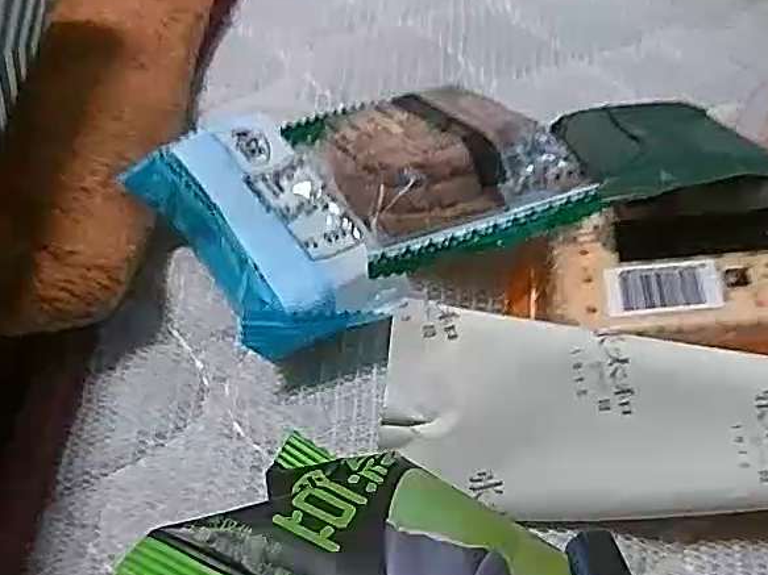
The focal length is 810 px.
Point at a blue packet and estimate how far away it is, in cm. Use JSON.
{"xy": [250, 251], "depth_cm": 17.9}
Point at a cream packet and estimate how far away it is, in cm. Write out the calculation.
Position in the image: (672, 436)
Edge pixels: (685, 517), (710, 348)
Apparent span = √((710 - 685)² + (517 - 348)²) = 171 px
Real span ≈ 3.6 cm
Distance from the camera = focal length · real span / apparent span = 810 · 3.6 / 171 = 17.1 cm
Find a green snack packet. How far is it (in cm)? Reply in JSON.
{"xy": [329, 567], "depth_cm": 8.7}
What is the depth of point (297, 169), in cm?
19.9
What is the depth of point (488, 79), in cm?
27.9
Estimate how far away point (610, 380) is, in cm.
16.0
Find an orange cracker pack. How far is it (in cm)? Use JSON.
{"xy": [764, 278], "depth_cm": 17.2}
